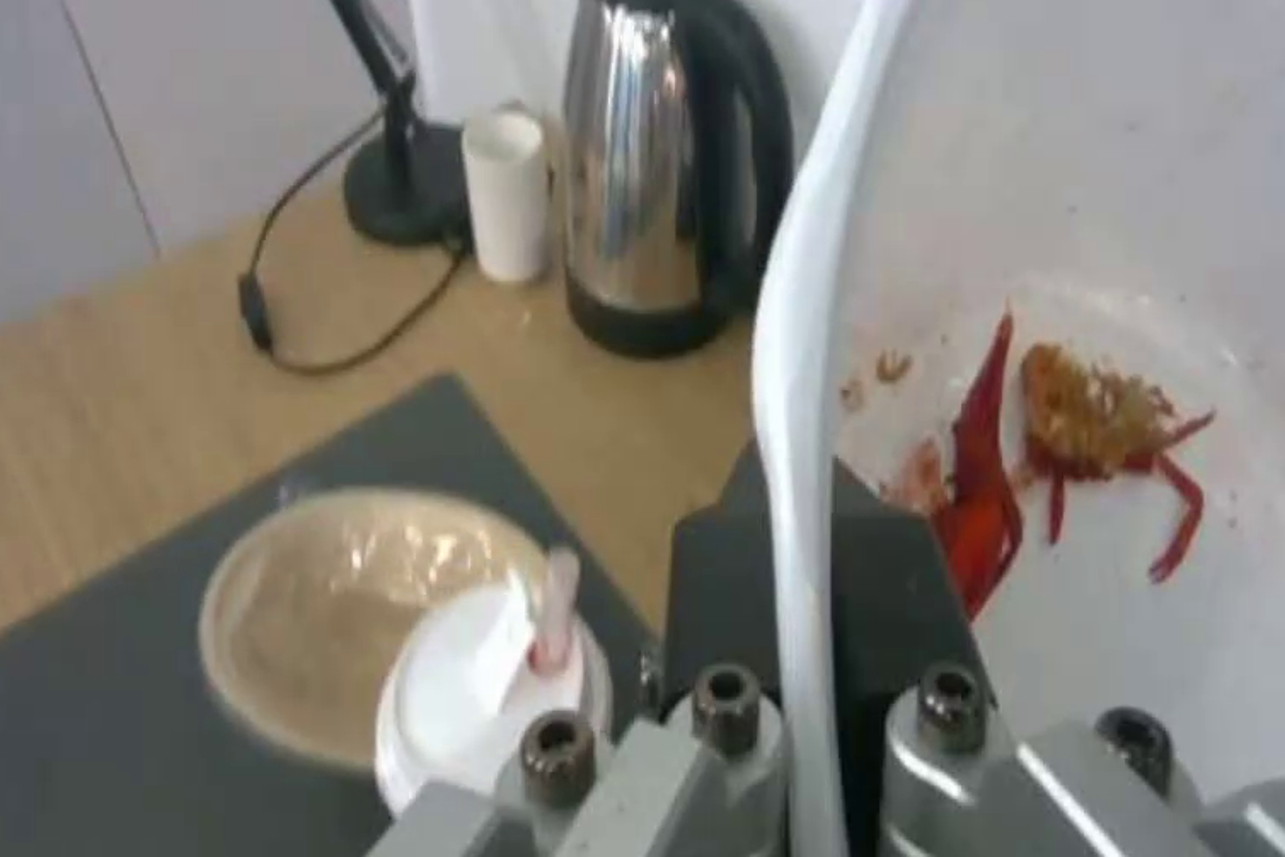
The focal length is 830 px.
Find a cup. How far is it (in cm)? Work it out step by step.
Position in the image: (503, 143)
Opposite edges: (470, 200), (549, 191)
Apparent span = √((549 − 470)² + (200 − 191)²) = 80 px
True span ≈ 6.8 cm
Distance from the camera = focal length × true span / apparent span = 830 × 6.8 / 80 = 70.5 cm
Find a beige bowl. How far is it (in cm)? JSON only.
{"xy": [314, 598], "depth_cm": 51.0}
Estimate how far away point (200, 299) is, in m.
0.720
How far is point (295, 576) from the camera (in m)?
0.505
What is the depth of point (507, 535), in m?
0.514
